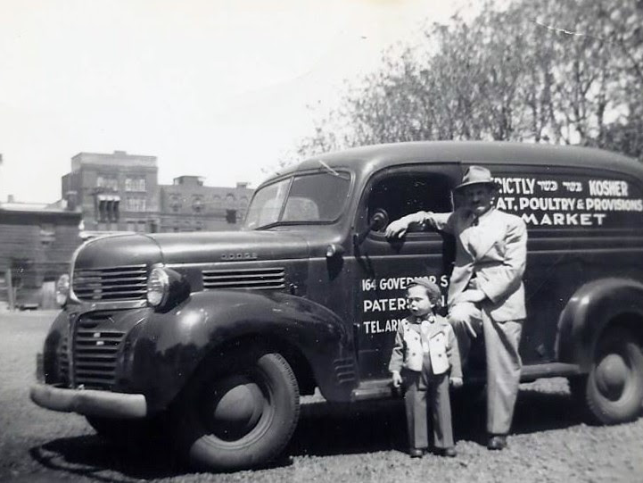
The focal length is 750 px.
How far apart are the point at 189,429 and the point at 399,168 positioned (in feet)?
7.91

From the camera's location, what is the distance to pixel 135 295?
4871 mm

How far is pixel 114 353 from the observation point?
183 inches

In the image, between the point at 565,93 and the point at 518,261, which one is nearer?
the point at 518,261

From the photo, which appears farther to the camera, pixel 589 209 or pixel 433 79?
pixel 433 79

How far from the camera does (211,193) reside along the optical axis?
16281mm

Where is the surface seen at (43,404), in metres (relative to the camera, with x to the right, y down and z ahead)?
(-1.82, 1.07, 4.86)

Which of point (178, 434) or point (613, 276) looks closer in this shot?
point (178, 434)

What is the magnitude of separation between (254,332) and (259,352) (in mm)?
165

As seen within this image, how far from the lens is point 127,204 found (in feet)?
41.9

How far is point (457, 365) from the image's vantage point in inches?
199

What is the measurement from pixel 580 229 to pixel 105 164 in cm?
440

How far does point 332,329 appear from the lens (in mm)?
4962

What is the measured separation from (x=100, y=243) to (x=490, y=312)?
9.15 feet

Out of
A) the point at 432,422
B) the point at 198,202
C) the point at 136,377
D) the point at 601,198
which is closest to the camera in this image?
the point at 136,377

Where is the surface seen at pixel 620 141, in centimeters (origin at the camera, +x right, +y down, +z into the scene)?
(578, -193, 1449)

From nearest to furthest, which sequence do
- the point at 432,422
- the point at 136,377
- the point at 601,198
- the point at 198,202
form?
the point at 136,377
the point at 432,422
the point at 601,198
the point at 198,202

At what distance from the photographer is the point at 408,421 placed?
5.07m

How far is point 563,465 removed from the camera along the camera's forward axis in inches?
191

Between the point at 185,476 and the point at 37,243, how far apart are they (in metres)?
29.3

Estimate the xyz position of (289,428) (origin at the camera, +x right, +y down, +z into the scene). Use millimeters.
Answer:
(-204, 1192, 4749)

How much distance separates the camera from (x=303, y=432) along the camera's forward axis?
19.7ft

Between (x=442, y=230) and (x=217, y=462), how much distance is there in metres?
2.32
